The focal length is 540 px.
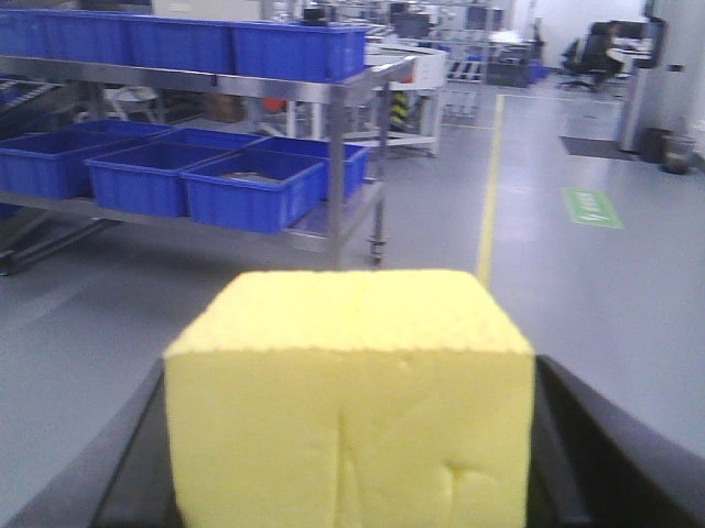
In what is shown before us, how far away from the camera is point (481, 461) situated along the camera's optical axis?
80 mm

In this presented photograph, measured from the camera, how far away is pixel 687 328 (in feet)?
6.662

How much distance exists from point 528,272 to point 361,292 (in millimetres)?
2466

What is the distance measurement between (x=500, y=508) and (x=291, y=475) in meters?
0.032

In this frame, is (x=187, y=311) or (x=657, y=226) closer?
(x=187, y=311)

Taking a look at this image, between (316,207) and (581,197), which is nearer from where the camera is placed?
(316,207)

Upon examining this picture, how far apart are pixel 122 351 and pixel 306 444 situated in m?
1.913

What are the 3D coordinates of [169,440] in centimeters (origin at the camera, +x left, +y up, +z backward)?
(2.8, -3.0, -8.5)

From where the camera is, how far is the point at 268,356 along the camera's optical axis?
7.6 cm

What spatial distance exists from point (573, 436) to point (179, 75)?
1.767 meters

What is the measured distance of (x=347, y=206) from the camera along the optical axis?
205.9cm

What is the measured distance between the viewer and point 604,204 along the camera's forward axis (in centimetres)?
330.4

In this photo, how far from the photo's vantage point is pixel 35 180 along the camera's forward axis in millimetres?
1935

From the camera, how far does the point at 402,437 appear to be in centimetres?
7.9

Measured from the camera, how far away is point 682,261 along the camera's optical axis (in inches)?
101.86

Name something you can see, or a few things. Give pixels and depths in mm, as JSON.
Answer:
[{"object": "yellow foam block", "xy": [349, 396], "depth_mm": 77}, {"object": "shelf", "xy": [336, 165], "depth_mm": 1677}]

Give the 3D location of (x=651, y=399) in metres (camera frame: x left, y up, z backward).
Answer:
(-0.901, -0.465, -1.644)

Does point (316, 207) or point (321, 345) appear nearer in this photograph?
point (321, 345)
